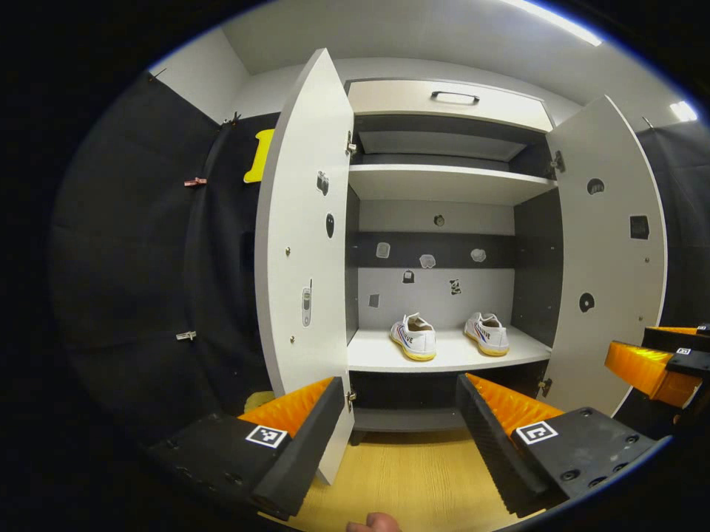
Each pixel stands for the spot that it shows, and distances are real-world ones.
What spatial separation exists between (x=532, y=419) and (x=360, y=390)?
67.8 centimetres

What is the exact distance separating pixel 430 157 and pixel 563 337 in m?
0.69

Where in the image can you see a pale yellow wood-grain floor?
(427,473)

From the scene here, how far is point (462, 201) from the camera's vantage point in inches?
25.04

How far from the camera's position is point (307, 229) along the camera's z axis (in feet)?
0.92

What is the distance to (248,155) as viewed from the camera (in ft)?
3.05

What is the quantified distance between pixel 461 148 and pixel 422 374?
0.82 meters

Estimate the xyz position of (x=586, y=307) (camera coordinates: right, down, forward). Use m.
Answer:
(0.413, 0.087, 0.268)

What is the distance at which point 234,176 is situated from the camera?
3.021 feet

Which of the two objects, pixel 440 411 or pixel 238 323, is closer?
pixel 440 411

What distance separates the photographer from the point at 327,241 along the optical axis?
13.86 inches

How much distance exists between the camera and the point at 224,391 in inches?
33.79

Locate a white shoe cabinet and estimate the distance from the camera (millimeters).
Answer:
(441, 185), 521 millimeters

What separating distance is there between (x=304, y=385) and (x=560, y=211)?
0.60 m

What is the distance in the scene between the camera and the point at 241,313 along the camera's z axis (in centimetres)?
90.9

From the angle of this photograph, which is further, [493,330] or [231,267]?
[231,267]

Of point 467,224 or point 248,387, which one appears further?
point 248,387

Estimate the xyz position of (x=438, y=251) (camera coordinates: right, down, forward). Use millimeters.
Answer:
(249, -50, 671)

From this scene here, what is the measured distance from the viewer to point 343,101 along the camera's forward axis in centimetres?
35.1
